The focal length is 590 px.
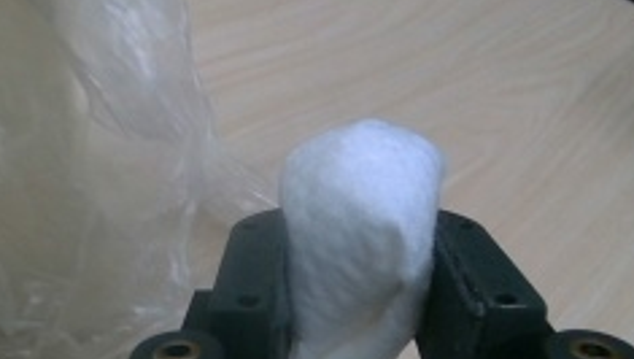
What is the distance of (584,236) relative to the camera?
29.8 cm

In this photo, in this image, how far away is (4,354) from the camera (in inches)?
6.65

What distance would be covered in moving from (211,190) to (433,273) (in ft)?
0.520

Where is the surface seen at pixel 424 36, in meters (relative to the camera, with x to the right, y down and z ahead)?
(0.073, -0.097, 0.411)

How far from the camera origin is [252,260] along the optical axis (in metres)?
0.086

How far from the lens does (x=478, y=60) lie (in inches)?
15.82

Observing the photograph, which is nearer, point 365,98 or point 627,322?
point 627,322

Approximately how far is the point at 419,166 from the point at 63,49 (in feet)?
0.334

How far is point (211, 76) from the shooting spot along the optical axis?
0.325m

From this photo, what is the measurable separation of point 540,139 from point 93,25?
26.9 centimetres

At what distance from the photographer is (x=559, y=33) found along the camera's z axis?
1.514 ft

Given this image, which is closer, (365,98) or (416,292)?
(416,292)

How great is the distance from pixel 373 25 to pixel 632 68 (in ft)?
0.659

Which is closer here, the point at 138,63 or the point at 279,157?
the point at 138,63

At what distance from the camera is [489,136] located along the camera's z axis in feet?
1.120

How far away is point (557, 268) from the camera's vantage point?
27.6cm

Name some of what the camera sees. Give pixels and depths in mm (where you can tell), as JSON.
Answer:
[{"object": "white cotton ball", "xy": [362, 252], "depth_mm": 90}, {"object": "crinkled clear plastic bag", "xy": [117, 101]}]

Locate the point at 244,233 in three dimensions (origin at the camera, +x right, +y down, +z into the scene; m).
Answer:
(-0.012, 0.009, 0.094)
